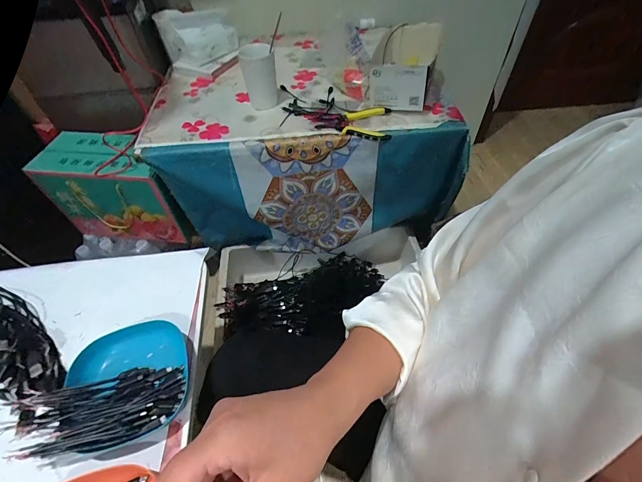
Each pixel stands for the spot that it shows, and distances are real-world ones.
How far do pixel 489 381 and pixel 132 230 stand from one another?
921 millimetres

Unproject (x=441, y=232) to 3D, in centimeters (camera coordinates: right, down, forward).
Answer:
(12.9, -0.9, 35.5)

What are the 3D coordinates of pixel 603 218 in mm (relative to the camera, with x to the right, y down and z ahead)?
(169, -13, 199)

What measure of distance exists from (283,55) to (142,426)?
3.031 feet

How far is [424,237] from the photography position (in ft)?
3.34

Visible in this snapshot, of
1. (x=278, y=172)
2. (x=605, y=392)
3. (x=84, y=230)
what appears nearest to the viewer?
(x=605, y=392)

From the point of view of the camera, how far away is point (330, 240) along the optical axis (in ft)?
3.03

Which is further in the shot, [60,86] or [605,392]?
[60,86]

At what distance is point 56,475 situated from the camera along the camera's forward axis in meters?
0.36

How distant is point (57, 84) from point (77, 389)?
0.84m

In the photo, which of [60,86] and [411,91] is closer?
[411,91]

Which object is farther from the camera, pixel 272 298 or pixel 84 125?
pixel 84 125

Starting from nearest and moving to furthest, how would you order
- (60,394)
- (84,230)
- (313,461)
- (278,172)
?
(313,461) → (60,394) → (278,172) → (84,230)

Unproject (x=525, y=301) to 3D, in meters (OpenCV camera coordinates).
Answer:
(0.137, 0.040, 0.223)

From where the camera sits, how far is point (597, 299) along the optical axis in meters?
0.18

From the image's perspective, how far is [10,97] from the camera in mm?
835

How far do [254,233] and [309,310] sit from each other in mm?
266

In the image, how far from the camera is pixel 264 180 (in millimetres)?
759

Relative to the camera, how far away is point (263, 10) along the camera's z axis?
1041 mm

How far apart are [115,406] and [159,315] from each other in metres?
0.13

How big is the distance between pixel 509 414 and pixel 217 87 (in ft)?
2.83

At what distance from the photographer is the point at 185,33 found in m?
0.81

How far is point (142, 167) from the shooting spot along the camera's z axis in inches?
29.28
